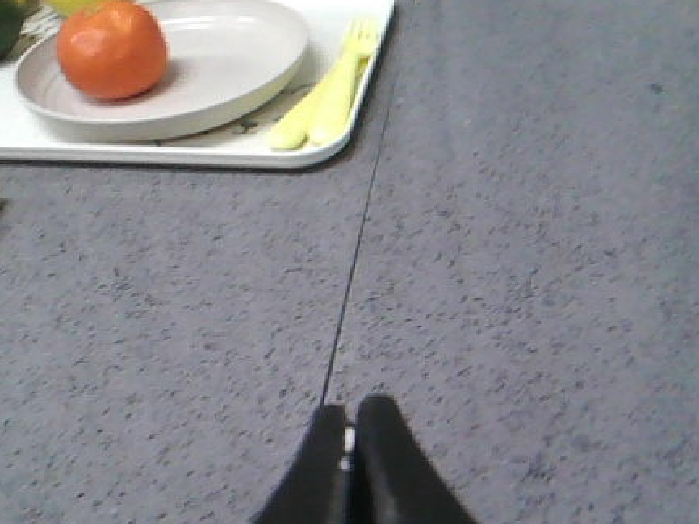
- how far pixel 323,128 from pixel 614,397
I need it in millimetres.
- The straight-line distance between pixel 323,128 and pixel 614,397 is 244 mm.
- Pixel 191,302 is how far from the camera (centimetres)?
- The distance from the camera to pixel 191,302 is 38.0 cm.
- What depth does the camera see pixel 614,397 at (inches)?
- From the viewpoint of this photo, pixel 614,397 is 12.5 in away.
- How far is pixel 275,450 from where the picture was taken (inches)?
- Measured from the camera, pixel 275,450 is 12.1 in away.
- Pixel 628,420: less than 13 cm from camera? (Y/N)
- N
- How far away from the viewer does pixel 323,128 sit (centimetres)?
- The distance between the lens and pixel 323,128 is 48.1 cm.
